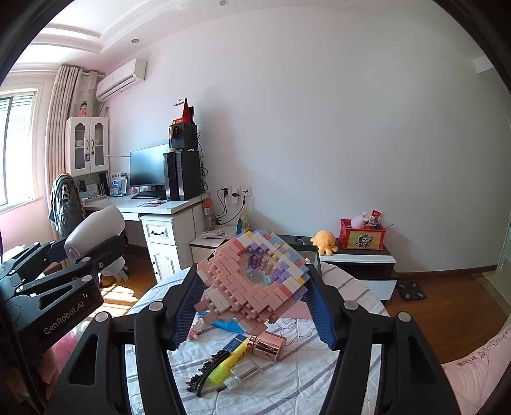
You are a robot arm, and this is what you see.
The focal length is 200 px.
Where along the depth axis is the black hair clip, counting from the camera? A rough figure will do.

~0.20 meters

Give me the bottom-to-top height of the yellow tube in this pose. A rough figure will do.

~0.02 meters

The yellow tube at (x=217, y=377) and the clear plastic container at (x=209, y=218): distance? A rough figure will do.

~1.44 meters

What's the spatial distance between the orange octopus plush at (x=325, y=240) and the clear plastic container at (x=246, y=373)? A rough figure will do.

~1.14 meters

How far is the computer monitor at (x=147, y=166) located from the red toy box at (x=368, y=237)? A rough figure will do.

~1.95 meters

